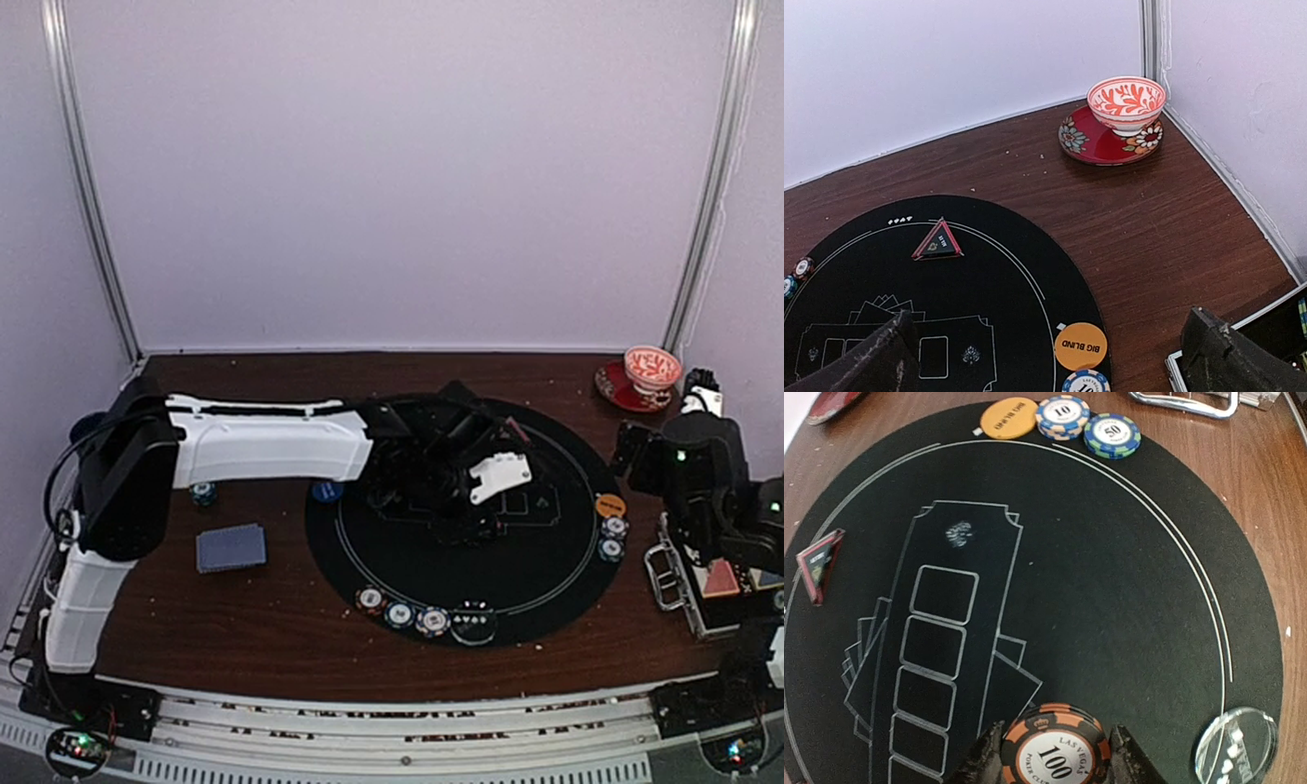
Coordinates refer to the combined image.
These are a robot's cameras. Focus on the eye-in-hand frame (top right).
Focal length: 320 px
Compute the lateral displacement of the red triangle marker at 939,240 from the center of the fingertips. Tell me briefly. Estimate: 14.0 centimetres to the left.
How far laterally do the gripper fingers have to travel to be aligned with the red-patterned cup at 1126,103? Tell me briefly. Close to 12.0 centimetres to the right.
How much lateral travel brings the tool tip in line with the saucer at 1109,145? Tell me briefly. 8.6 centimetres to the right.
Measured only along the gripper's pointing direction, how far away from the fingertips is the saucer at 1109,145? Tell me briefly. That'd be 36.8 centimetres.
